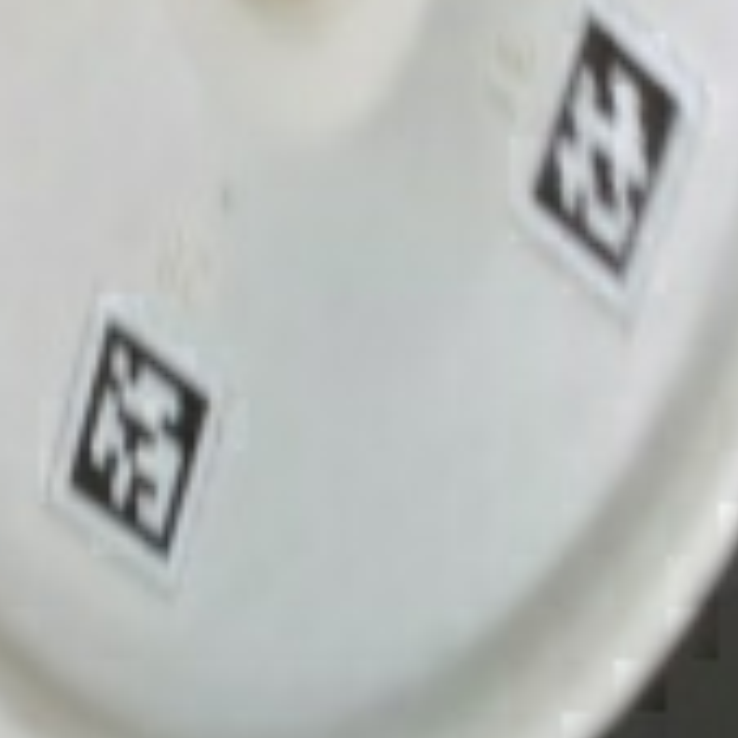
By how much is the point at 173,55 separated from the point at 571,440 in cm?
8.3

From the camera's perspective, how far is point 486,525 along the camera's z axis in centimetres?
19.7

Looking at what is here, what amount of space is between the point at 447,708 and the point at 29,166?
0.097 meters

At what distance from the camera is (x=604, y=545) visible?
0.654ft

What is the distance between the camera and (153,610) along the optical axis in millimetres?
191

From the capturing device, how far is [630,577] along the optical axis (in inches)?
7.72

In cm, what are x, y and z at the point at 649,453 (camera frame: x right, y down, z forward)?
(5.2, 0.9, 19.5)

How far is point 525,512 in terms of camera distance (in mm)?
197

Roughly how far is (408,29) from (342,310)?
4.2 cm

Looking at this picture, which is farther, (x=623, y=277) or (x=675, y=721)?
(x=675, y=721)

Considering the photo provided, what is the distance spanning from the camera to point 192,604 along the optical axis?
192 mm

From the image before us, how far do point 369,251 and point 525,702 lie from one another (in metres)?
0.059

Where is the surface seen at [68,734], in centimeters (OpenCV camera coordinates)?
(-5.5, 3.7, 18.3)

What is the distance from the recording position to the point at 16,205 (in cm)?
17.7

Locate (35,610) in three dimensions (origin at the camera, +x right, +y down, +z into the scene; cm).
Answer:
(-6.2, 2.5, 18.9)

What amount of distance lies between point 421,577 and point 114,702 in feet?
0.196

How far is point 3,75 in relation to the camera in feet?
0.567

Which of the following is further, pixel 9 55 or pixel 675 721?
pixel 675 721

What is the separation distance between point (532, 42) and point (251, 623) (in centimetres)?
7.8

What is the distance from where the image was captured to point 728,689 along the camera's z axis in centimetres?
21.3

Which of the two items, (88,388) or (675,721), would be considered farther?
(675,721)
